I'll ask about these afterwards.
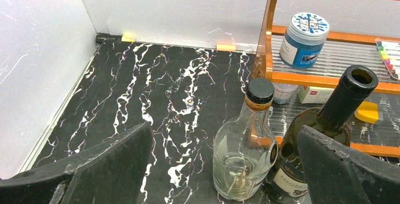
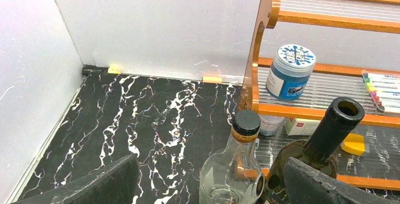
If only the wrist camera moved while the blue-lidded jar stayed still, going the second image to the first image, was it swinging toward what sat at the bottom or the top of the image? The bottom.
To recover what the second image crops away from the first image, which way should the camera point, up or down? Down.
